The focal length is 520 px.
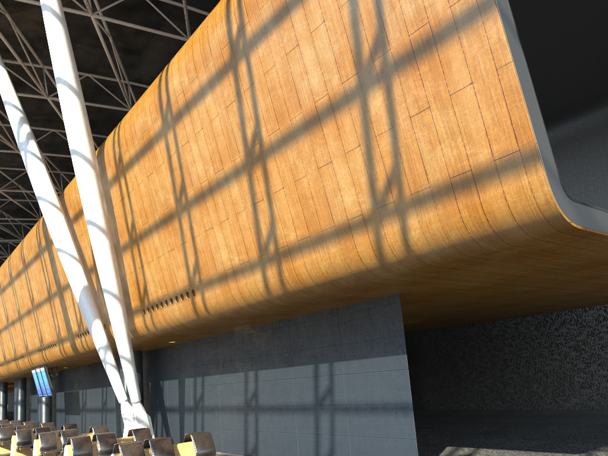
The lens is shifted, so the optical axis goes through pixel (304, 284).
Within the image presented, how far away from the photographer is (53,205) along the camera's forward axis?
1524cm

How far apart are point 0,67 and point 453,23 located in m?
15.6

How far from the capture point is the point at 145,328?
43.6ft

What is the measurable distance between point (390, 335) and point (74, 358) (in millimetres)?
14031

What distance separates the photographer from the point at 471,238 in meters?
6.08

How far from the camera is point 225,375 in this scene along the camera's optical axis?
1354cm

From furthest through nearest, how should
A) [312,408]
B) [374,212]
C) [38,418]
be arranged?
[38,418], [312,408], [374,212]

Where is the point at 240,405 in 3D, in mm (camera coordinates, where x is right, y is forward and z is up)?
(-1578, 12944, -2977)

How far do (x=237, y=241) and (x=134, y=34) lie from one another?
62.1ft

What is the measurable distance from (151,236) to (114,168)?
2144mm

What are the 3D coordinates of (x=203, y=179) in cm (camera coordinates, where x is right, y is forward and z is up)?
(-190, 987, 198)

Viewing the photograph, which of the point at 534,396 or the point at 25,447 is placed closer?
the point at 25,447

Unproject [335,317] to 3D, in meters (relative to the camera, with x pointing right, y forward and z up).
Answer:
(0.62, 10.34, -0.65)

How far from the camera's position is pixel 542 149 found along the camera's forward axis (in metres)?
5.30

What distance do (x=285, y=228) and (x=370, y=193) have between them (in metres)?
1.89

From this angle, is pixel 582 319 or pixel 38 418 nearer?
pixel 582 319

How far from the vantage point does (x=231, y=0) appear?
8.32 m

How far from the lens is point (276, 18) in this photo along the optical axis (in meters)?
7.58

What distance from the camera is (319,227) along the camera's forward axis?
7777 millimetres

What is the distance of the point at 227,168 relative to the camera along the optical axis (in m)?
9.23

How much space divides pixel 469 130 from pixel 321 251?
289 centimetres

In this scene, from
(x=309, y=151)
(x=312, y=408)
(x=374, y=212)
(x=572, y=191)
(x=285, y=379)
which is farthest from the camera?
(x=572, y=191)

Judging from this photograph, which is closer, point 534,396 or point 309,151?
point 309,151
